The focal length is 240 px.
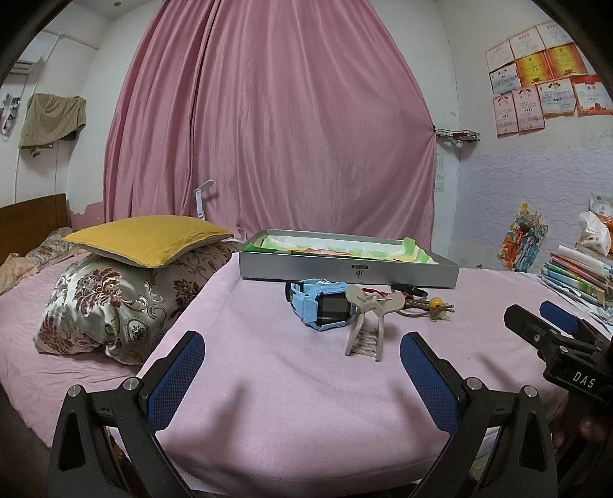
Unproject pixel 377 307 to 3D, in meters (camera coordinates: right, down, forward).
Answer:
(0.060, 0.032, 0.179)

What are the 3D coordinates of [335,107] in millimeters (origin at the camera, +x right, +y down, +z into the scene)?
(203, -981, 1199)

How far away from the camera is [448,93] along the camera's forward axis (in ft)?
3.749

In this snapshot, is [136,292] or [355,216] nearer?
[136,292]

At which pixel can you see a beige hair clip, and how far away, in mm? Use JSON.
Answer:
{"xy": [368, 330], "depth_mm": 220}

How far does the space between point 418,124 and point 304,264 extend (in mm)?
1506

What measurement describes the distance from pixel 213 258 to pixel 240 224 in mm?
718

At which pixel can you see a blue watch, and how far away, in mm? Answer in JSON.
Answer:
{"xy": [318, 307], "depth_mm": 208}

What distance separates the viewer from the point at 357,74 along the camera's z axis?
1.114m

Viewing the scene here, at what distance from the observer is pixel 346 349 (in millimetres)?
184

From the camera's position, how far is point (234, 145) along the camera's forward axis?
4.274ft

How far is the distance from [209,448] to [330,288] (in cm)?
16.2

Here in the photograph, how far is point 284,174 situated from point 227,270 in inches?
46.32

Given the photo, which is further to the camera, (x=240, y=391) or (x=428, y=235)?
(x=428, y=235)

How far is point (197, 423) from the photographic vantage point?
0.104m

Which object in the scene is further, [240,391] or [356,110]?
[356,110]

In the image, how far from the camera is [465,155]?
4.053ft

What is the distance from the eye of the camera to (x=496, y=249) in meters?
1.014

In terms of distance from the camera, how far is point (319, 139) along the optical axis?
127.1cm
